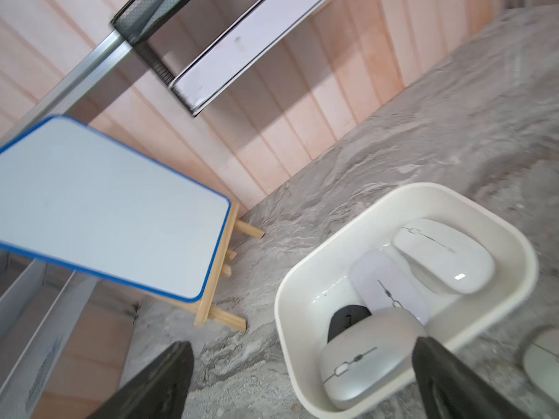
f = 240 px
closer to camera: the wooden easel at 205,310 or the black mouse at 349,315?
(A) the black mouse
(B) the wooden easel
A
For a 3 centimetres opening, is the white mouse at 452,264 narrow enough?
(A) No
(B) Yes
A
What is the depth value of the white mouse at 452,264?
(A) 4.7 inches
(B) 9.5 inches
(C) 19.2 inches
B
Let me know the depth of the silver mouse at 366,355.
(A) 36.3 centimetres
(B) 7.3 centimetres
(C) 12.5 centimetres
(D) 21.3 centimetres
D
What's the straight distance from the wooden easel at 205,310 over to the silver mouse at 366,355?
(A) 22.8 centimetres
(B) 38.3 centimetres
A
